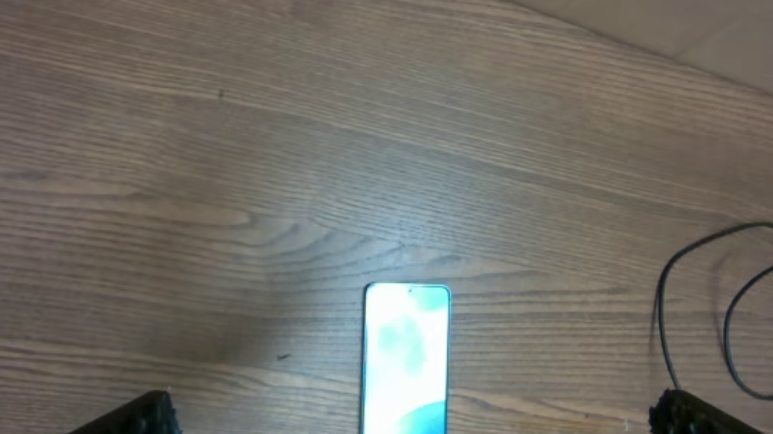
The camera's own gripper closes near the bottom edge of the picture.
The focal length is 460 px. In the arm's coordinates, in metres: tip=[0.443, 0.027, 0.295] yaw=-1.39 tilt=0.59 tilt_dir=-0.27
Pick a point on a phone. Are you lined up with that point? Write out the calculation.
Phone: pixel (407, 308)
Spot straight below the gripper: (298, 319)
Offset right in the image ≈ 0.090 m
Offset up in the image ≈ 0.009 m
Image right, in the arm's axes = (cos(yaw), sin(yaw)) = (cos(-1.39), sin(-1.39)) = (0.180, -0.984)
Image up, in the arm's axes = (-sin(yaw), cos(yaw)) = (0.984, 0.180)
Move = offset right · image right + offset up · image up = 0.090 · (0.180, -0.984) + 0.009 · (0.984, 0.180) = (0.025, -0.087) m
New position = tip + move = (0.443, 0.027) + (0.025, -0.087) = (0.468, -0.060) m
Length of the move = √(0.025² + (-0.087)²) = 0.091 m
Lined up (within 0.02 m)? 0.091 ≥ 0.02, so no
